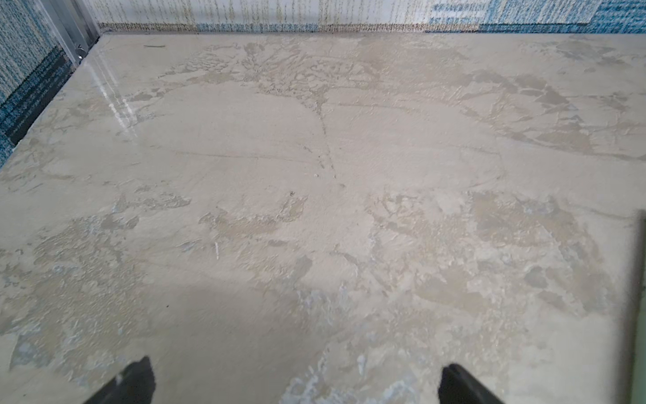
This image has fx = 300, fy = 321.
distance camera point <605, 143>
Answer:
264 mm or so.
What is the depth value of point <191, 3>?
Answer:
Its depth is about 351 mm.
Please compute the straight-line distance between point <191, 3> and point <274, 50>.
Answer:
It comes to 127 mm.
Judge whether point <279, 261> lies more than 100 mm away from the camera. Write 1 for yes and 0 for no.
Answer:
1
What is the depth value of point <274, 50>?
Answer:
Roughly 328 mm from the viewpoint.
